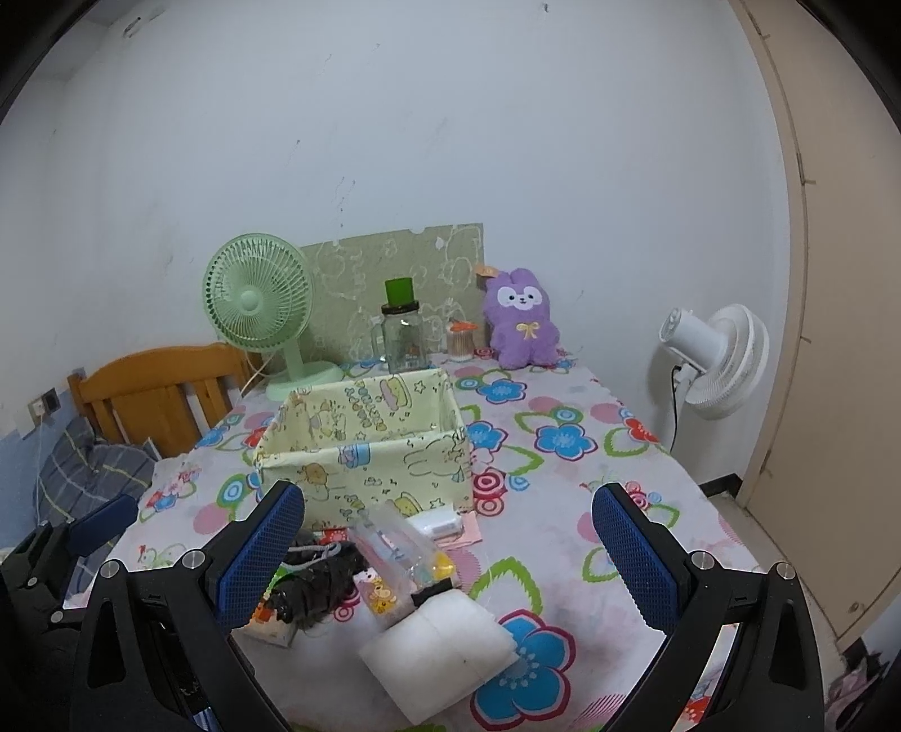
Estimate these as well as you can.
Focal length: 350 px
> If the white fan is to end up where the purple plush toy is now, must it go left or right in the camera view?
Left
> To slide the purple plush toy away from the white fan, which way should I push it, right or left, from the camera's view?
Left
